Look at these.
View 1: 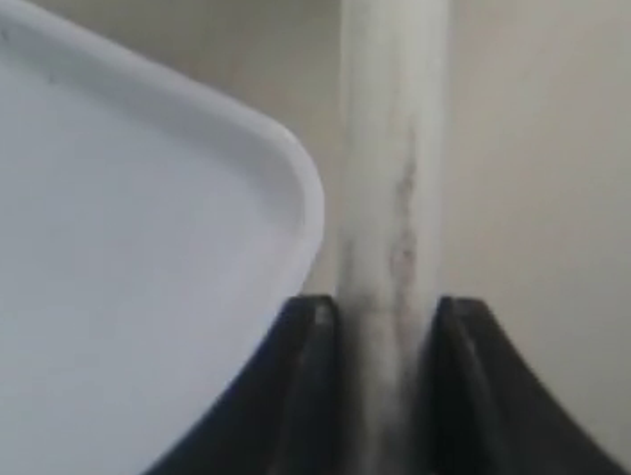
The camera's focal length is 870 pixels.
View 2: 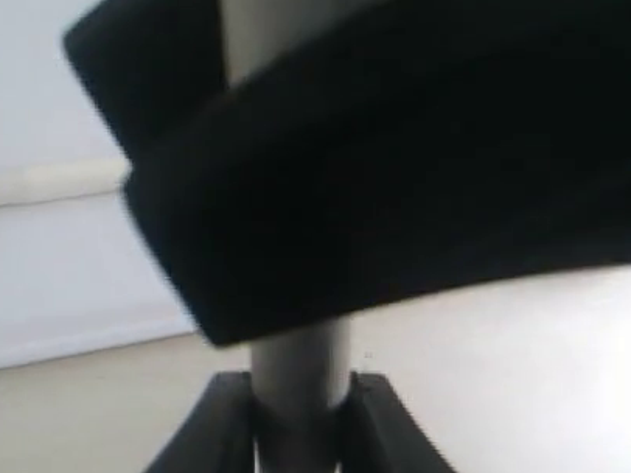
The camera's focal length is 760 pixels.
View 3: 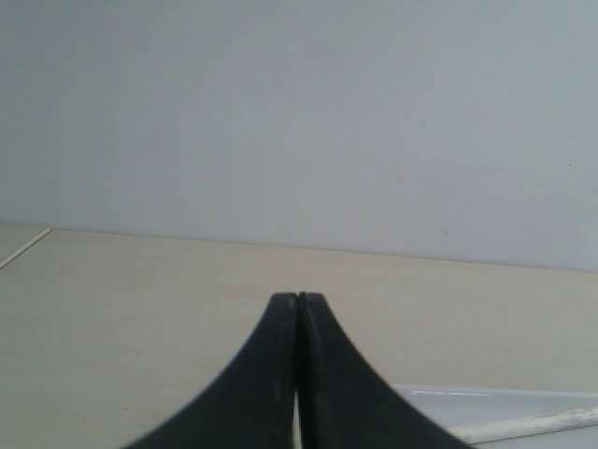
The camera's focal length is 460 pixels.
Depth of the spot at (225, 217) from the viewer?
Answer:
0.689 metres.
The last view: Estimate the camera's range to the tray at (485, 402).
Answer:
0.421 metres.
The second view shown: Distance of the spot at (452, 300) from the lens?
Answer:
0.379 metres.
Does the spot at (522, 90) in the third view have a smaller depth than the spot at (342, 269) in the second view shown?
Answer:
No.
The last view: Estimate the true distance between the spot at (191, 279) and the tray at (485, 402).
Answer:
0.365 metres.
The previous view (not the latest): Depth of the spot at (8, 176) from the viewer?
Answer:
0.300 metres.
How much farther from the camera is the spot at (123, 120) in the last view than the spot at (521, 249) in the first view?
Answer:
0.367 metres.
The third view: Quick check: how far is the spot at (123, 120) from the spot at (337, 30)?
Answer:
0.311 metres.
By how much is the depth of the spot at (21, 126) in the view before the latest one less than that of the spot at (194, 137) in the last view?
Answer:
0.330 metres.
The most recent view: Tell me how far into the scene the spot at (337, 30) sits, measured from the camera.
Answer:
0.578 metres.
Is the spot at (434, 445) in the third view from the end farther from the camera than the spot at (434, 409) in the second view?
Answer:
No.
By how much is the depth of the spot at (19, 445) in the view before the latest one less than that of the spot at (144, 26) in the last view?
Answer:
0.319 metres.
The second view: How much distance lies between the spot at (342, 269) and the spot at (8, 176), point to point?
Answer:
0.264 metres.
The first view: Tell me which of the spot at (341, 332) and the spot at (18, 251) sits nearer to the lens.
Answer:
The spot at (341, 332).
